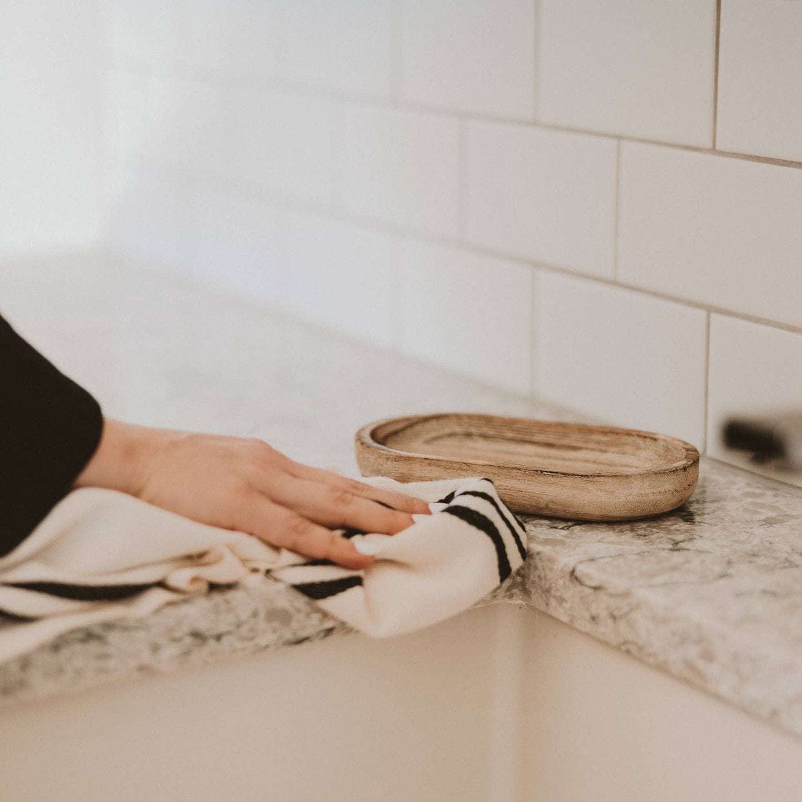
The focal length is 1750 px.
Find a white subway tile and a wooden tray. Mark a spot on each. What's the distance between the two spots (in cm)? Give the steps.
White subway tile: pixel (620, 356), depth ≈ 102.2 cm
Wooden tray: pixel (536, 463), depth ≈ 94.1 cm
Gap across the image ≈ 8.1 cm
Depth gap = 102.2 - 94.1 = 8.1 cm
Straight-line distance = √(gap across the image² + depth gap²) = √(8.1² + 8.1²) = 11.5 cm
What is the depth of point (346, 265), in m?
1.272
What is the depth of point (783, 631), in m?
0.754
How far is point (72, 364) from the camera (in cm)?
119.0
